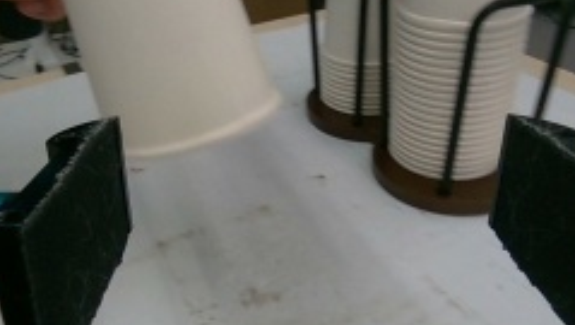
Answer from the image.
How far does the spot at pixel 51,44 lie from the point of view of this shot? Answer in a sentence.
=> The spot at pixel 51,44 has a depth from the camera of 214.8cm.
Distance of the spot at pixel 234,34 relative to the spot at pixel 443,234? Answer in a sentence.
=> The segment joining the spot at pixel 443,234 and the spot at pixel 234,34 has a length of 19.0cm.
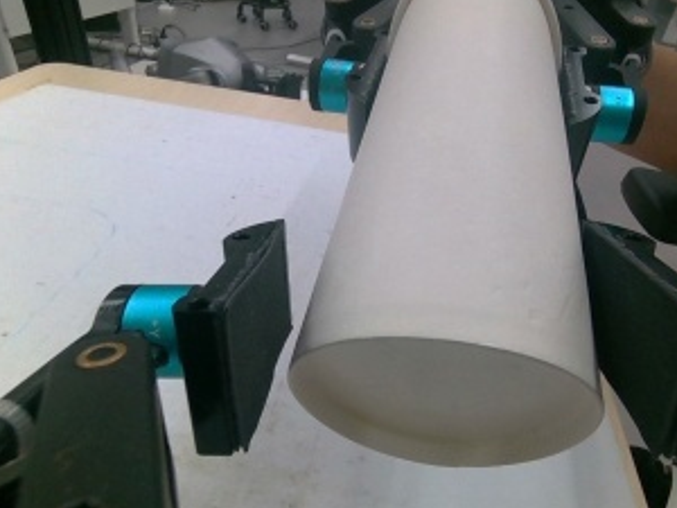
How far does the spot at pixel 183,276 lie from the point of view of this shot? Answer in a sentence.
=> The spot at pixel 183,276 has a depth from the camera of 30.3cm.
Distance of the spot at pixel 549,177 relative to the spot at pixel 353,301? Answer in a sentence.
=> The segment joining the spot at pixel 353,301 and the spot at pixel 549,177 has a length of 4.8cm.
